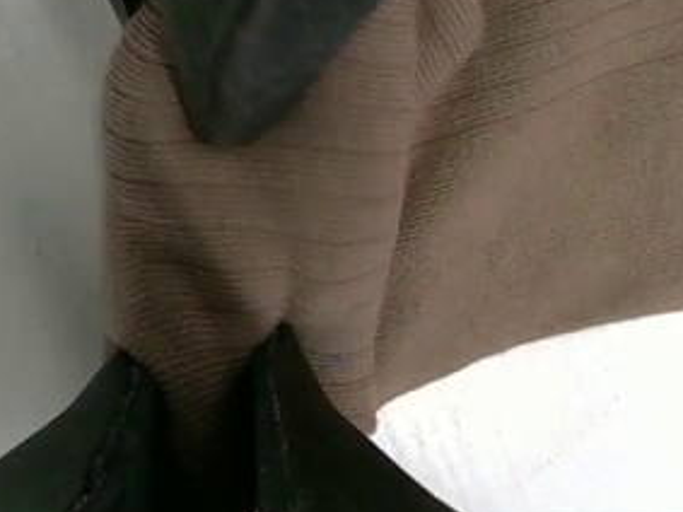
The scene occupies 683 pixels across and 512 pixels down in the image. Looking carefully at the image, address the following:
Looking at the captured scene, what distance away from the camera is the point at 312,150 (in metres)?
0.127

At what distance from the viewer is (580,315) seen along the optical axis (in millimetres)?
172

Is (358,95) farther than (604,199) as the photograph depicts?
No

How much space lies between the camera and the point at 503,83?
153mm

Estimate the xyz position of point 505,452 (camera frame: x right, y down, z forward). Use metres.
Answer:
(0.030, 0.036, 0.181)

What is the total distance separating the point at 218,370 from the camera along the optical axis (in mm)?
129

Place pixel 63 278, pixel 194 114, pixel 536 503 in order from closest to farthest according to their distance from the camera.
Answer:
pixel 194 114 → pixel 63 278 → pixel 536 503

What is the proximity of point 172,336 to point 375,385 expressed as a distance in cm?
4.6

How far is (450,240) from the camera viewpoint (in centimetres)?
15.7

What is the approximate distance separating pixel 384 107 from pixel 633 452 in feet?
0.315

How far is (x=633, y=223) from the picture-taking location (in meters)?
0.168

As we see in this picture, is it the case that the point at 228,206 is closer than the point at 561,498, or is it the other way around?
the point at 228,206

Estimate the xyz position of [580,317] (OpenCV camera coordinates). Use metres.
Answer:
(0.041, 0.011, 0.172)

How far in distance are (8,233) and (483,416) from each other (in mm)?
90

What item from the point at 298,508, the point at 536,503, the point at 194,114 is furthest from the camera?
the point at 536,503

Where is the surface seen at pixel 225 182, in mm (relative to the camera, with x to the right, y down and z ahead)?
(-15, -10, 123)

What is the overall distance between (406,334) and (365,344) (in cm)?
1.1

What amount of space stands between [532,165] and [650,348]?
4.8 cm

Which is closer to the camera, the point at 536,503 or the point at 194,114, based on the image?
the point at 194,114

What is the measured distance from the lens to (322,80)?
0.406ft

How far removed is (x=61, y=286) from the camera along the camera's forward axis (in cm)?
15.0

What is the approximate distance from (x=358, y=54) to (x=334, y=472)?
2.29 inches

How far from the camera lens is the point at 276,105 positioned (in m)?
0.112
